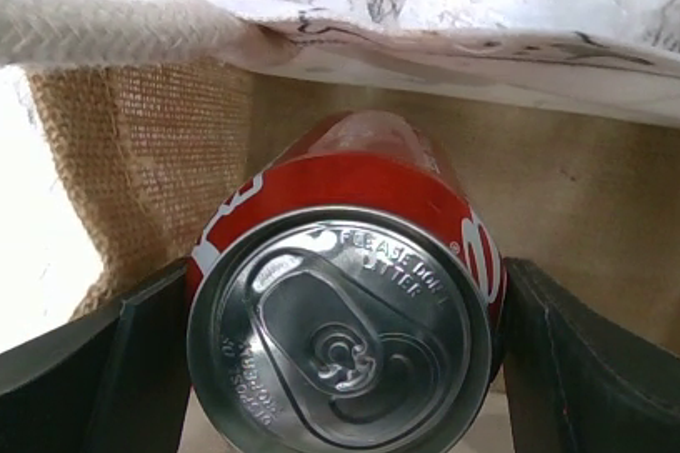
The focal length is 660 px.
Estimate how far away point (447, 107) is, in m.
0.27
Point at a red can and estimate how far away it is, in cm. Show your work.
Location: (349, 275)
Edges: (197, 392), (486, 230)
Span in the image = sqrt((486 - 197)**2 + (392 - 230)**2) = 331 px
Actual span ~ 6.1 cm
Depth = focal length * actual span / span in the image = 660 * 6.1 / 331 = 12.2 cm
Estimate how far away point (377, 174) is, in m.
0.12
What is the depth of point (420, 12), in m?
0.27
